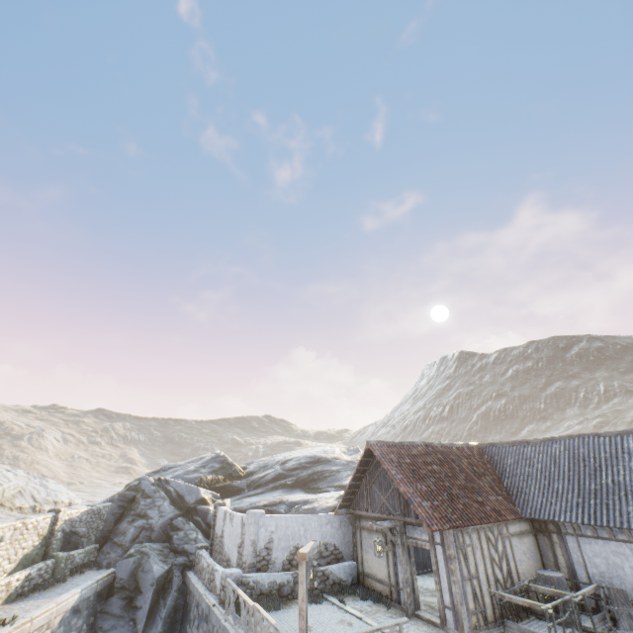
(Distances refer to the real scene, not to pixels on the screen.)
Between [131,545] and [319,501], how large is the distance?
11320 millimetres

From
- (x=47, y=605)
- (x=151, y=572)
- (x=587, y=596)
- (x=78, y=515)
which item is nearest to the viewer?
(x=587, y=596)

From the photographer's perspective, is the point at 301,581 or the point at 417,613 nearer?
the point at 301,581

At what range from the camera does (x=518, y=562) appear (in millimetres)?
12250

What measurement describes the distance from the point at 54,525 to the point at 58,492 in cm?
1053

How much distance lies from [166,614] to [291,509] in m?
8.37

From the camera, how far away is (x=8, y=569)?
1461 cm

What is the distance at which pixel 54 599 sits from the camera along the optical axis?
1342 centimetres

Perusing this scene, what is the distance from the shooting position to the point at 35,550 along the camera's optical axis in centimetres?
1614

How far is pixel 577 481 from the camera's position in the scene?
12.7 m

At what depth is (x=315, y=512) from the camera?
725 inches

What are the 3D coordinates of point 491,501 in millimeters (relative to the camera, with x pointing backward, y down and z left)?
(-13328, 7809, -7351)

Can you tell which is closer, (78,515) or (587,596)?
(587,596)

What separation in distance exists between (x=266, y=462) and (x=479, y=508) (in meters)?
24.6

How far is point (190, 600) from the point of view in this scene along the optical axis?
15.9 meters

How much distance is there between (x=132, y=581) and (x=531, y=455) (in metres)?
21.4

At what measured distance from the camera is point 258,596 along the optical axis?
1296 centimetres

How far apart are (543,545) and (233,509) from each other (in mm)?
19068

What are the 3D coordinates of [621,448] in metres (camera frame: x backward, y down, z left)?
(-12.39, 5.17, -11.95)

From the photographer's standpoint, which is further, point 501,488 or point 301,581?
point 501,488

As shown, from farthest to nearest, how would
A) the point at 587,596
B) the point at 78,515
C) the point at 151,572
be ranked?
1. the point at 78,515
2. the point at 151,572
3. the point at 587,596

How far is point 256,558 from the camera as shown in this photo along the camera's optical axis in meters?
13.9

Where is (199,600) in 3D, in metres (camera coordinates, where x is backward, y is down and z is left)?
(-14.27, 12.82, 5.28)
